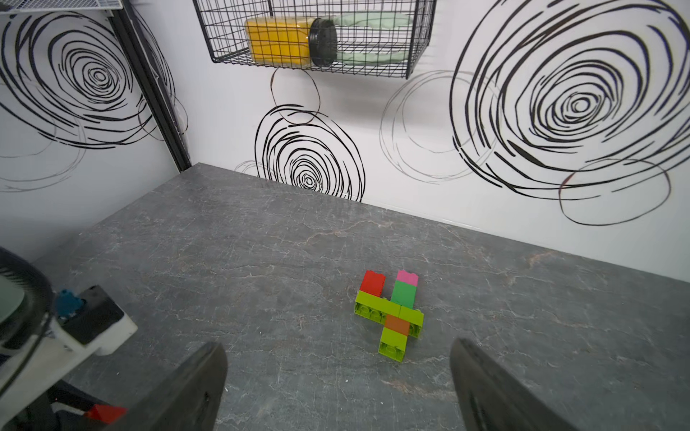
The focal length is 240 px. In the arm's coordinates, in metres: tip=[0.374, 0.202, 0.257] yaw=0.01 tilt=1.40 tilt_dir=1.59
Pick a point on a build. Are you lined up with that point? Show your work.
Build: at (390, 313)
Going straight down, the gripper lands: below the image
Offset right in the image ≈ 0.062 m
Offset up in the image ≈ 0.149 m
Image right, in the arm's axes = (cos(yaw), sin(yaw)) = (cos(0.01), sin(0.01)) = (1.000, 0.010)
Image up, in the arm's axes = (-sin(yaw), cos(yaw)) = (-0.010, 1.000)
Move = offset right × image right + offset up × image up = 0.062 × (1.000, 0.010) + 0.149 × (-0.010, 1.000) = (0.061, 0.150) m
New position = tip + move = (0.374, 0.202) + (0.061, 0.150) = (0.435, 0.352) m
Distance to move = √(0.061² + 0.150²) = 0.162 m
Lined up (within 0.02 m)? 0.162 ≥ 0.02, so no
